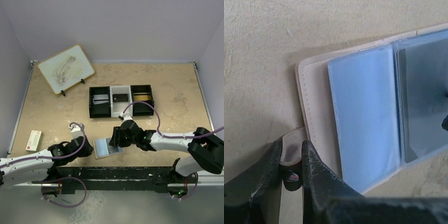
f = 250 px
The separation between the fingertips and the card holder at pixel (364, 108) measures 5.3 cm.
